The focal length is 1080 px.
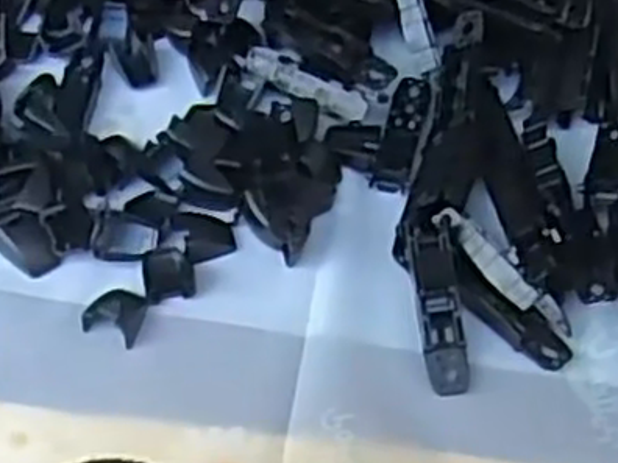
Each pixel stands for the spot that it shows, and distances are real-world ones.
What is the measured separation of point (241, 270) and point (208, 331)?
1.18 inches

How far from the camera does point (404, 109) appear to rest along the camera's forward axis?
0.47 meters

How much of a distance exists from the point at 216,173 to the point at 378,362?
9.9 cm

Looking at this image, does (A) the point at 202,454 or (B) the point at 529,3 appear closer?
(A) the point at 202,454

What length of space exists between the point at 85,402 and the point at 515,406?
0.496ft

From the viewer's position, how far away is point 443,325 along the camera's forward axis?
1.276ft

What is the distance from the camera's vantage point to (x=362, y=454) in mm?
364

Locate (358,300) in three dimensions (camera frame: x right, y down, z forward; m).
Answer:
(0.018, 0.026, 0.403)

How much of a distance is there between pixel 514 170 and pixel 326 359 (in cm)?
10.5

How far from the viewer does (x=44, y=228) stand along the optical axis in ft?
1.32

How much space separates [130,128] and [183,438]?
0.15 metres

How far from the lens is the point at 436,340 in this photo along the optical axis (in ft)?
1.27

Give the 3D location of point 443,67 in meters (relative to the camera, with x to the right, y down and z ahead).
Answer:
(0.057, -0.069, 0.456)

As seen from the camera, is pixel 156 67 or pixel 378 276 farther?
pixel 156 67

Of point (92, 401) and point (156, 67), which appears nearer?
point (92, 401)

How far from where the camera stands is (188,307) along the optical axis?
15.65 inches

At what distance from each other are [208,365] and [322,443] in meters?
0.05

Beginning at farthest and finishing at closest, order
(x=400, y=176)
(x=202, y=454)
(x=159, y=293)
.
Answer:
(x=400, y=176), (x=159, y=293), (x=202, y=454)

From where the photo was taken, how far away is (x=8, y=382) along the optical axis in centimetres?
37.1

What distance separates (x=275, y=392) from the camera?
0.38 m

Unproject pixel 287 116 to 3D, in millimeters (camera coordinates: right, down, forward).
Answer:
(-9, -47, 444)

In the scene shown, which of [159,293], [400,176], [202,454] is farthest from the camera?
[400,176]

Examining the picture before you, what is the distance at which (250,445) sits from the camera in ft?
1.20
